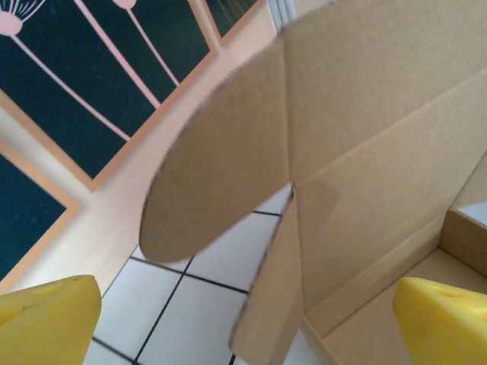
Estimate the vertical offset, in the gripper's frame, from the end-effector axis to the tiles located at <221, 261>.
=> down by 16.1 cm
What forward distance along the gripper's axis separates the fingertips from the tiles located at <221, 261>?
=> 20.1 cm
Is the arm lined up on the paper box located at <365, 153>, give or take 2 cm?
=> no
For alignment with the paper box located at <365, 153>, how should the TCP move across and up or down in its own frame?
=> right by 4.0 cm, up by 3.6 cm
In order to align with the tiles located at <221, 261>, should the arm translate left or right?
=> left
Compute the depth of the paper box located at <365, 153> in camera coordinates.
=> 10.2 cm
